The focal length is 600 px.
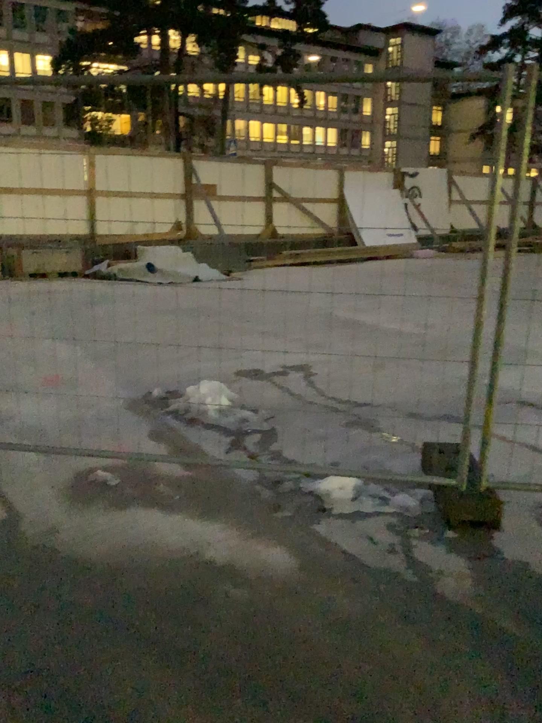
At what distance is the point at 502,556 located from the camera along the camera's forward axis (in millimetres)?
2539

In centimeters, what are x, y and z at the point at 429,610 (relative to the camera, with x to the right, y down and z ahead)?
(59, 96, 223)

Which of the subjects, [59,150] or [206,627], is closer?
[206,627]

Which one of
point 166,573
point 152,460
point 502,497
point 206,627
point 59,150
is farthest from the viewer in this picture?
point 152,460

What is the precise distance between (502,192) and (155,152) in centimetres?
152

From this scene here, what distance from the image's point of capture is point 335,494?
3.00m

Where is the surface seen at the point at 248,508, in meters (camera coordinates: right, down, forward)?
(-0.10, 0.76, 2.92)

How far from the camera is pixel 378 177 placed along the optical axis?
2580 mm

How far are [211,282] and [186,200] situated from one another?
388mm

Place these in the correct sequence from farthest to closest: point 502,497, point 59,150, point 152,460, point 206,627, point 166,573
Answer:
1. point 152,460
2. point 502,497
3. point 59,150
4. point 166,573
5. point 206,627

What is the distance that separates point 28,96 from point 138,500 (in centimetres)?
196

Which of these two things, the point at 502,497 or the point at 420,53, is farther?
the point at 502,497

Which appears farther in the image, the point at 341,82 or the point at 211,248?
the point at 211,248

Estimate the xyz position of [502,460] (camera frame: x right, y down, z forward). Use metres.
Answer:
(1.15, 0.53, 2.94)

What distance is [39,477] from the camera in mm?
3150

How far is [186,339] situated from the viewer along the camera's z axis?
9.54ft

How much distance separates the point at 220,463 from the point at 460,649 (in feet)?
5.55

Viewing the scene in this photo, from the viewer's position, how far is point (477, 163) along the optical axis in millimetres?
2512

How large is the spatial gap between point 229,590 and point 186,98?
205cm

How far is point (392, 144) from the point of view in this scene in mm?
2523

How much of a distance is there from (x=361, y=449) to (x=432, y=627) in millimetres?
1490

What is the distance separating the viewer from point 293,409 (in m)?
4.16

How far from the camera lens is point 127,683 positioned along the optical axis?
187 cm
